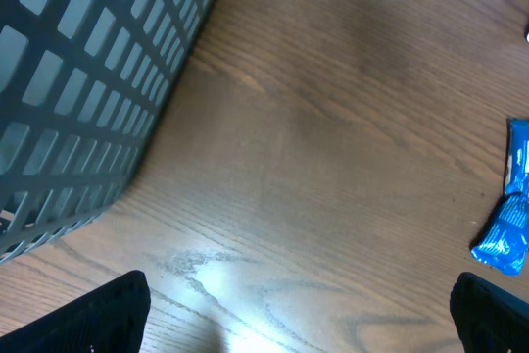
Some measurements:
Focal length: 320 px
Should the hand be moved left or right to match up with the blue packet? right
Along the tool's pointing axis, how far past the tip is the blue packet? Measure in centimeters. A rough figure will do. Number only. 24
